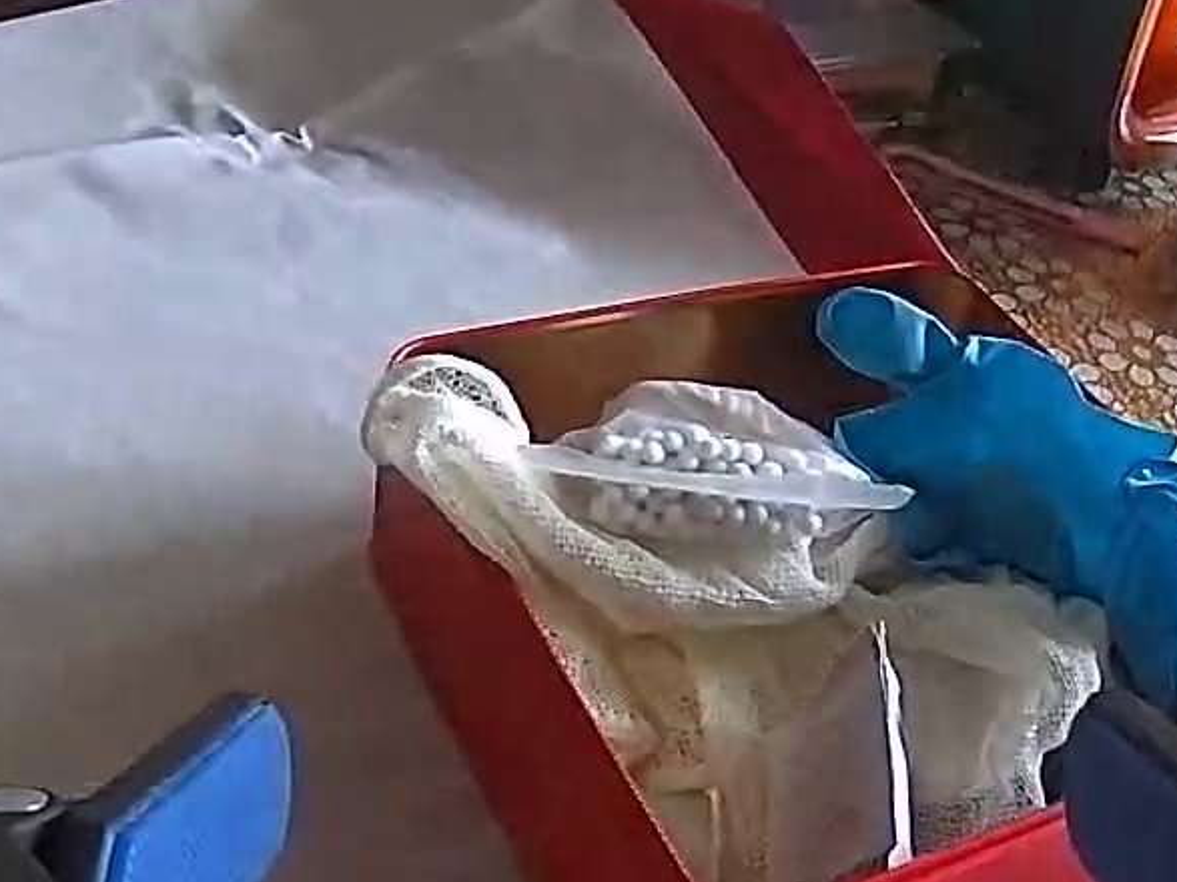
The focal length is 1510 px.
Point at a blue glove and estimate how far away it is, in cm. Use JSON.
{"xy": [1021, 474], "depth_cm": 33.2}
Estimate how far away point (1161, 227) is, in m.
0.606
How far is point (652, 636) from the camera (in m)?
0.315
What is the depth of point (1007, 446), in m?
0.337
